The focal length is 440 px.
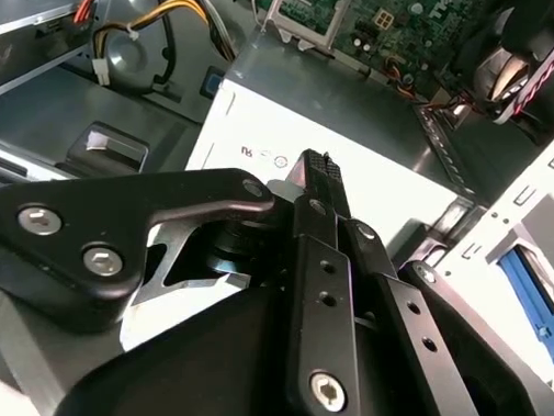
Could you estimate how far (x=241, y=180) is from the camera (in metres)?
0.12

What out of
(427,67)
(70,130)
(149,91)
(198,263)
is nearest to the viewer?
(198,263)

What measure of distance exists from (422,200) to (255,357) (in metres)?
0.17

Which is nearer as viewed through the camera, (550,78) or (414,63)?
(550,78)

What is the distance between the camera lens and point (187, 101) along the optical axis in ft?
1.17

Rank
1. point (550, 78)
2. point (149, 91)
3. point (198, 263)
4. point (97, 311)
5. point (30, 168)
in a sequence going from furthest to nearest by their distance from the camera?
point (149, 91) > point (30, 168) > point (550, 78) > point (198, 263) > point (97, 311)

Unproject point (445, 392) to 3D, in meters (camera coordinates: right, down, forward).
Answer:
(0.028, 0.031, 0.070)

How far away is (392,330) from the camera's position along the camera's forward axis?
0.09m

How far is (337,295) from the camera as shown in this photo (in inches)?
3.34

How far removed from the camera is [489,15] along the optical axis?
249 millimetres

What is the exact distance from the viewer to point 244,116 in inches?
7.96

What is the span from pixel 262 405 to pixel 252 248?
53 millimetres

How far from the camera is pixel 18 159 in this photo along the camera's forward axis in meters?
0.21

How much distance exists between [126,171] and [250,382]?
0.18 m

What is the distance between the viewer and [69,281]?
0.07m

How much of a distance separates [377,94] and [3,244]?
0.27m

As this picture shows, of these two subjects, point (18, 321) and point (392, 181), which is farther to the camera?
point (392, 181)

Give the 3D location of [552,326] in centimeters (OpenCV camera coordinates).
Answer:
(19.7, 8.5, 30.1)

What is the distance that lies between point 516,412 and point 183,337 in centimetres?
6.6

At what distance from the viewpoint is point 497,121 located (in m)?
0.19

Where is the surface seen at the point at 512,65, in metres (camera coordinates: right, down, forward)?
(0.121, -0.073, 0.217)

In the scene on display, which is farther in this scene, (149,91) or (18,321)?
(149,91)

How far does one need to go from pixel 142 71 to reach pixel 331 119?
0.644ft
